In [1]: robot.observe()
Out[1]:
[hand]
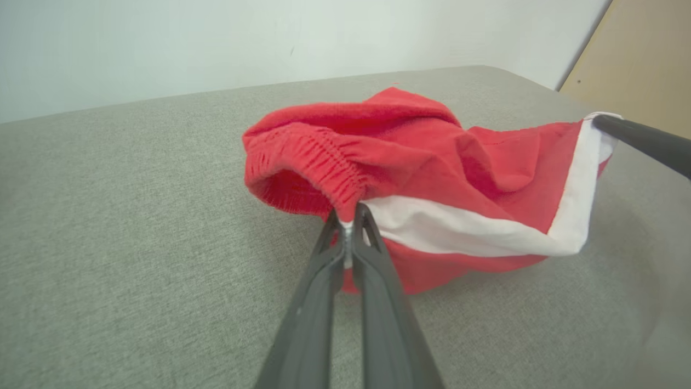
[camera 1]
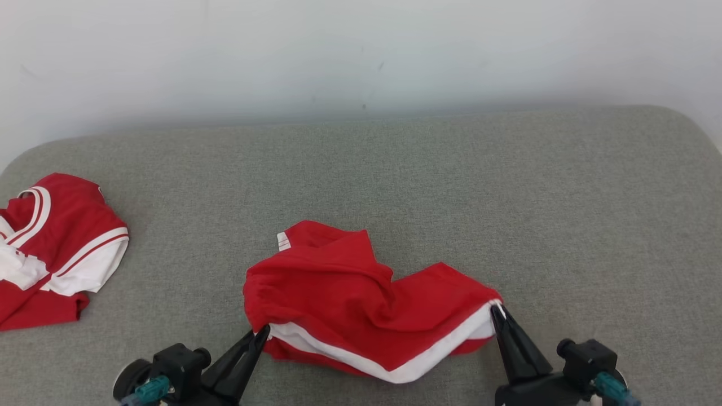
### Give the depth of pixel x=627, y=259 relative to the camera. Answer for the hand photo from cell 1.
roughly 237mm

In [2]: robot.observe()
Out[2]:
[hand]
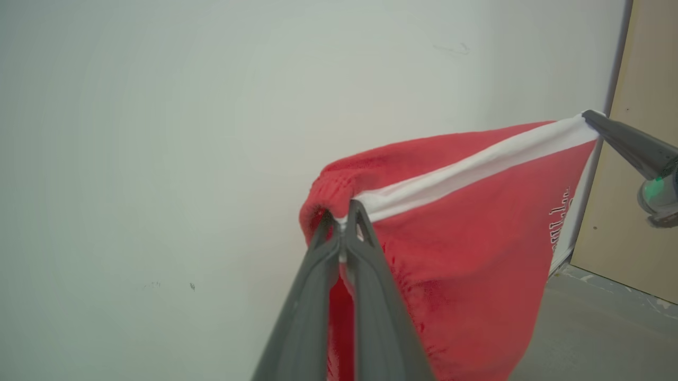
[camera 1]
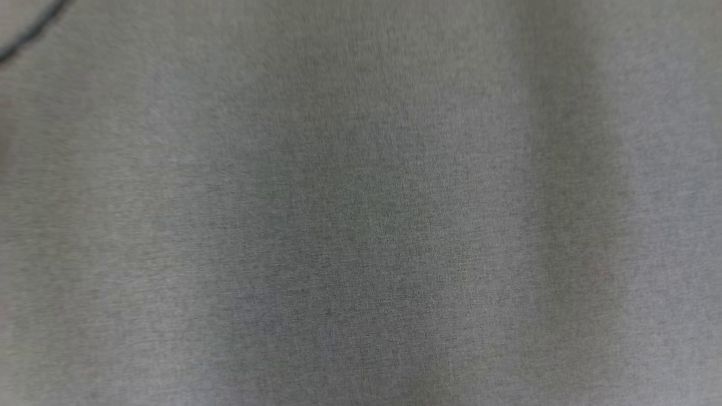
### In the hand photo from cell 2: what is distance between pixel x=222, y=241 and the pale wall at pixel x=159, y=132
roughly 131mm

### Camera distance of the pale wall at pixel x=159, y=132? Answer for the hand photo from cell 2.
roughly 242mm

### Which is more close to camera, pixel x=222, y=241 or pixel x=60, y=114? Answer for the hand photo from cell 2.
pixel x=60, y=114

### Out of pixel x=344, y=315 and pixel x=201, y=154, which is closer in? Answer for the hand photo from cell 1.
pixel x=344, y=315

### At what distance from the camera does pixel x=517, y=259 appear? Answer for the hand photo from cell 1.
roughly 160mm

